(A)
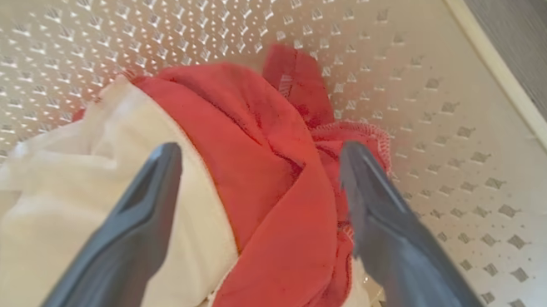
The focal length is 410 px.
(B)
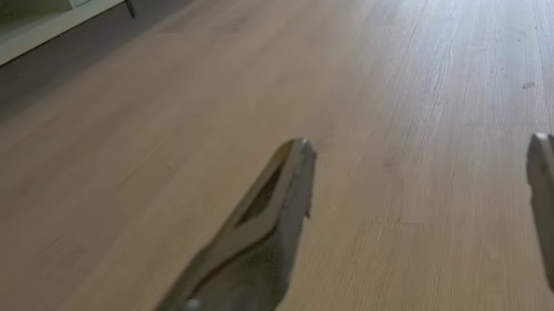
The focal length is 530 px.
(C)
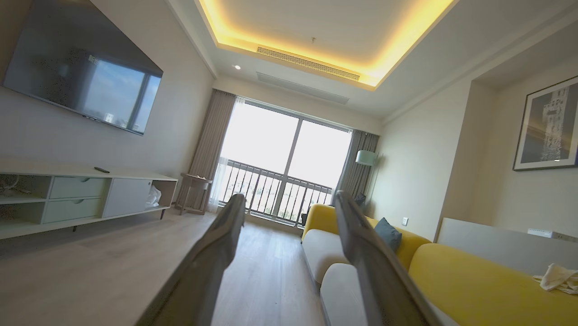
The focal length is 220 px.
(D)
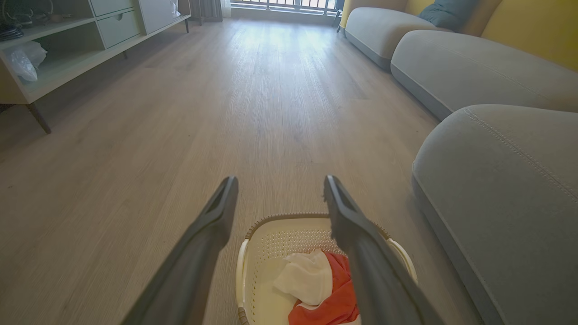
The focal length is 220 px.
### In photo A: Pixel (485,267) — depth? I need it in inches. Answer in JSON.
{"result_in": 7.3}

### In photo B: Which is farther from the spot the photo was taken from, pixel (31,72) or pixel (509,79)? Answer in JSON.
{"result": "pixel (31,72)"}

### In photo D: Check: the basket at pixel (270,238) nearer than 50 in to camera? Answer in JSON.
{"result": true}

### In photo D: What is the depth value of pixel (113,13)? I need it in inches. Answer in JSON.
{"result_in": 44.1}

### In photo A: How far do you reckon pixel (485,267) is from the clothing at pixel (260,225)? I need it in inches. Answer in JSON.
{"result_in": 4.0}

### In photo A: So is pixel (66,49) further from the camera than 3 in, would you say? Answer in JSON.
{"result": true}

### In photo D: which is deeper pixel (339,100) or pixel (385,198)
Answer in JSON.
{"result": "pixel (339,100)"}

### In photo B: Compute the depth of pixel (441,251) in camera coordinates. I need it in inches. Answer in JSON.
{"result_in": 30.8}

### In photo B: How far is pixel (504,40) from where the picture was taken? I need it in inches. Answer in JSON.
{"result_in": 51.5}

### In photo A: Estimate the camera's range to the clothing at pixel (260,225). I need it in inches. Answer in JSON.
{"result_in": 7.8}

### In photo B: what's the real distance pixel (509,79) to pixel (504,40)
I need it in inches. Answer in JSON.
{"result_in": 9.3}

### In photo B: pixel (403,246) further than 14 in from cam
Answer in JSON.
{"result": true}

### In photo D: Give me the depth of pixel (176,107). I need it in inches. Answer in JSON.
{"result_in": 42.5}

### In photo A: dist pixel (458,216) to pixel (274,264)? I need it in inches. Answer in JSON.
{"result_in": 3.5}

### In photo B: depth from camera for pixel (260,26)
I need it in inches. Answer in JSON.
{"result_in": 69.7}

